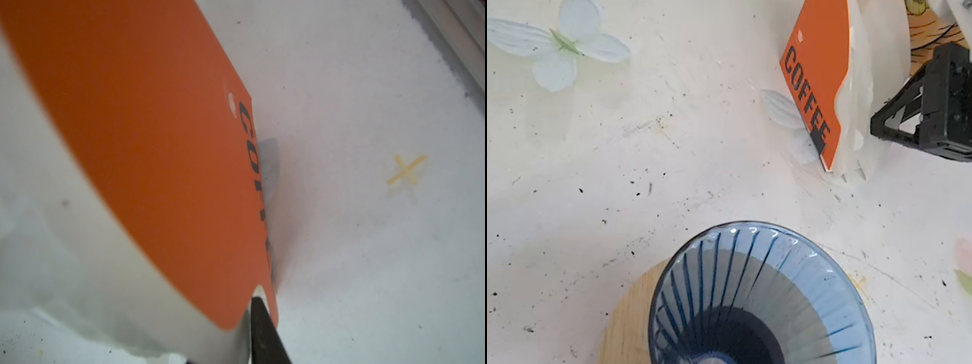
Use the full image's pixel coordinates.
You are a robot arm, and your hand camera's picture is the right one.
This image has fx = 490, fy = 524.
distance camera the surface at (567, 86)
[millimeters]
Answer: ~418 millimeters
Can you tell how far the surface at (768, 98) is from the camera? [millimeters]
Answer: ~489 millimeters
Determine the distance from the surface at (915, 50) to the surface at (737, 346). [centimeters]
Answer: ~52.3 centimeters
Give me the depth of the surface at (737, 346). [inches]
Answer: ~9.6 inches
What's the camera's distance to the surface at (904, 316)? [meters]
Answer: ~0.408 meters
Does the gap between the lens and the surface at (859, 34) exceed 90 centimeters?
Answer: no
